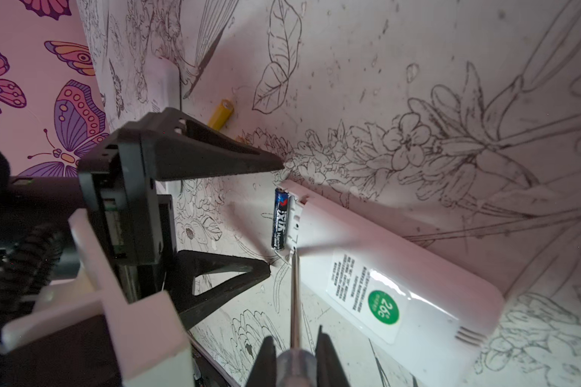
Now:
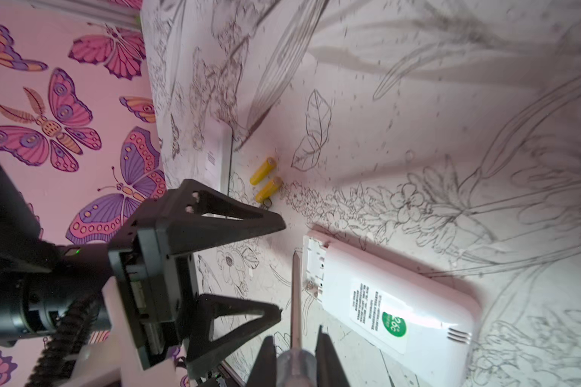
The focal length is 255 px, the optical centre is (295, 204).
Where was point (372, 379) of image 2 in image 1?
[356, 360]
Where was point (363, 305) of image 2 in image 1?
[345, 280]
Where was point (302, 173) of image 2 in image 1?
[267, 117]
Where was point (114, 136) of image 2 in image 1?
[42, 91]
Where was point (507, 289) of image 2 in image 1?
[546, 250]
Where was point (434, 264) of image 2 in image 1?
[440, 223]
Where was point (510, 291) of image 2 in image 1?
[549, 254]
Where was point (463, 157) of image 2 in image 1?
[495, 62]
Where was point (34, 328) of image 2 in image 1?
moved
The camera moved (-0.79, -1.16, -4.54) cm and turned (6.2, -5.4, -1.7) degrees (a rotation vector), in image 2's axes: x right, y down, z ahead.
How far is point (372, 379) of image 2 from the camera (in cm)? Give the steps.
In image 1: (356, 360)
Lens distortion: small, but non-square pixels can throw off triangulation
Estimated depth ≈ 19.9 cm
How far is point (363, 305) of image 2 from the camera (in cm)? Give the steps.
In image 1: (345, 280)
Lens distortion: small, but non-square pixels can throw off triangulation
Estimated depth ≈ 17.2 cm
